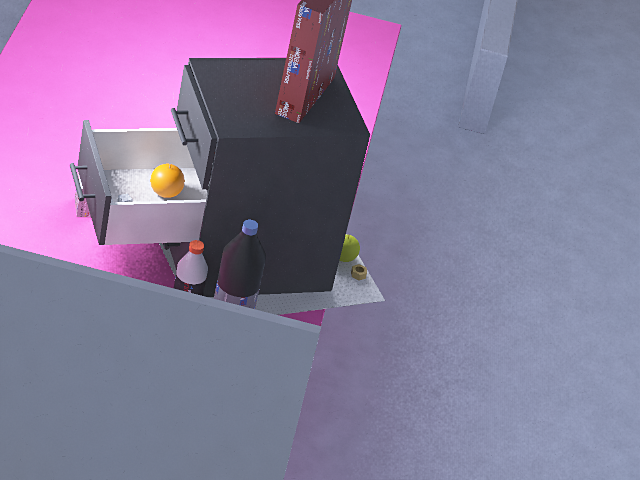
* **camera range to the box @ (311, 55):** 382 centimeters.
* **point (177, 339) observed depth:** 335 centimeters.
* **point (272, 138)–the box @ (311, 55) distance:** 19 centimeters.
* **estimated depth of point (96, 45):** 477 centimeters.
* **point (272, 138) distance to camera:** 388 centimeters.
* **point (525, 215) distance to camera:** 566 centimeters.
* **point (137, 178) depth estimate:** 414 centimeters.
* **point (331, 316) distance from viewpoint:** 516 centimeters.
